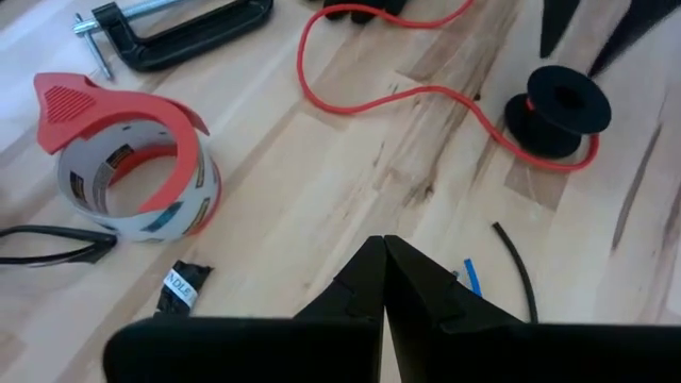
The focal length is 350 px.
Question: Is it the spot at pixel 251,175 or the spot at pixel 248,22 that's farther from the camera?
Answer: The spot at pixel 248,22.

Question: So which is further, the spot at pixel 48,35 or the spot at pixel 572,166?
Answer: The spot at pixel 48,35.

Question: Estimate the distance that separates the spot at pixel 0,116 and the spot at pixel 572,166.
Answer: 0.469 m.

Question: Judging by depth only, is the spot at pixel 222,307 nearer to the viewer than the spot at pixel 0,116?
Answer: Yes.

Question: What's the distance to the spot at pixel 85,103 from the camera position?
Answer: 0.220 m.

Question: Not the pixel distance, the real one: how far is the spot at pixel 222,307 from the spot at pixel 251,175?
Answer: 0.099 m.

